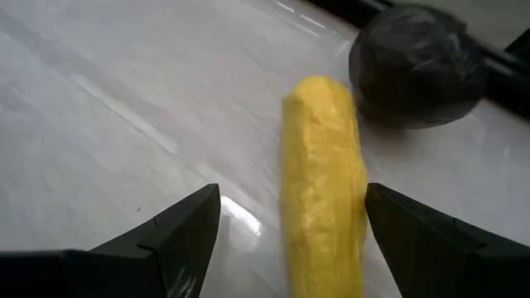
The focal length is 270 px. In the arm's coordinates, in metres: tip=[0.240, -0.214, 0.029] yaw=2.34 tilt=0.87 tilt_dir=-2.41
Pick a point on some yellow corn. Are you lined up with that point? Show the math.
Yellow corn: at (322, 179)
Spot straight below the gripper: (293, 196)
Gap right in the picture: about 0.012 m
Gap up in the picture: about 0.007 m
Picture right, in the arm's axes = (cos(yaw), sin(yaw)) = (cos(2.34), sin(2.34)) = (-0.696, 0.718)
Picture up, in the arm's axes = (-sin(yaw), cos(yaw)) = (-0.718, -0.696)
Move = gap right * picture right + gap up * picture up = 0.012 * (-0.696, 0.718) + 0.007 * (-0.718, -0.696) = (-0.013, 0.004) m
New position = tip + move = (0.240, -0.214) + (-0.013, 0.004) = (0.227, -0.210) m
Length of the move = sqrt((-0.013)^2 + 0.004^2) = 0.014 m
Lined up (within 0.02 m)? 0.014 < 0.02, so yes
